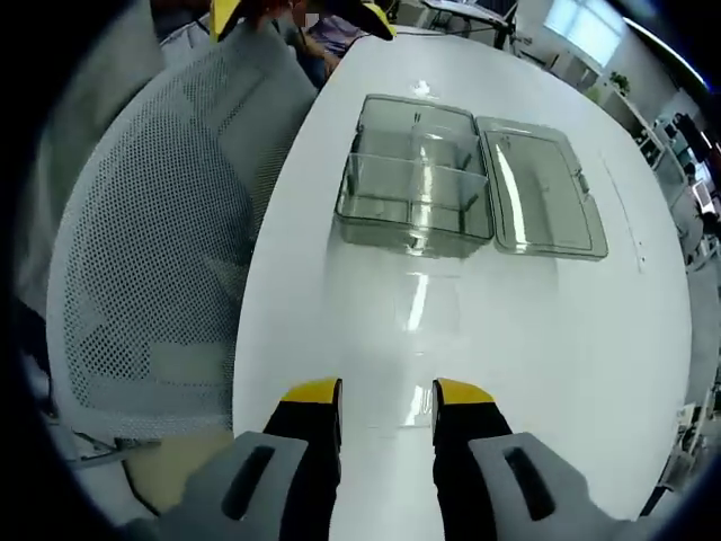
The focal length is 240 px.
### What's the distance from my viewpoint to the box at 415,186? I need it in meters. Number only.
0.196

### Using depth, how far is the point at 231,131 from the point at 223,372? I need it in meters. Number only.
0.243

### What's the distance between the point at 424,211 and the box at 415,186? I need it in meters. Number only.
0.027

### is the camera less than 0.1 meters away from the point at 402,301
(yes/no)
No

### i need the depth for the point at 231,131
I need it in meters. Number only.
0.183

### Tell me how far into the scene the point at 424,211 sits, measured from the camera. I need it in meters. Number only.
0.214

